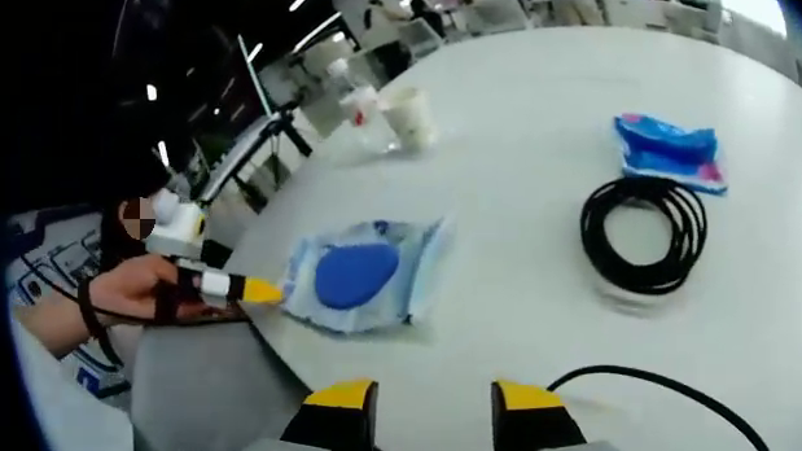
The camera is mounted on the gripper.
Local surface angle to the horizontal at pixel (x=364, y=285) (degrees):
3 deg
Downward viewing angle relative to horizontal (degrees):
37 deg
